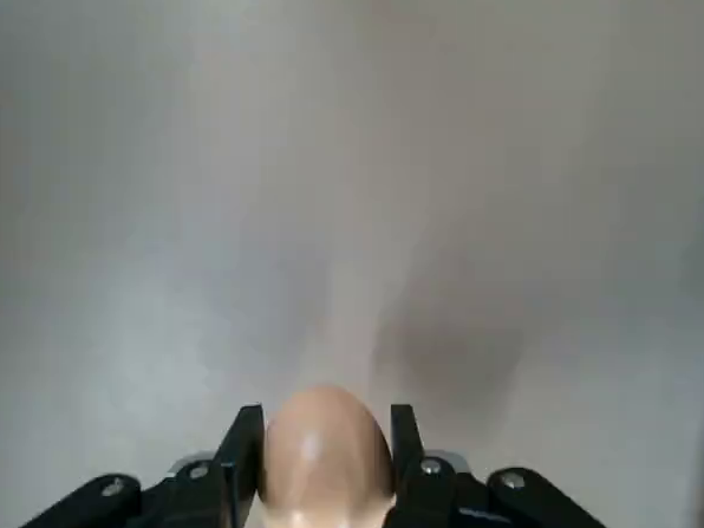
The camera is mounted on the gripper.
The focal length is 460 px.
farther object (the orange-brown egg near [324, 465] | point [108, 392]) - Point [108, 392]
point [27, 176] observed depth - 23 cm
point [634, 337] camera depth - 19 cm
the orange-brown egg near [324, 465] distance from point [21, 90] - 24 cm
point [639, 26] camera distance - 19 cm
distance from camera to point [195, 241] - 22 cm
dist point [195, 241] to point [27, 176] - 10 cm
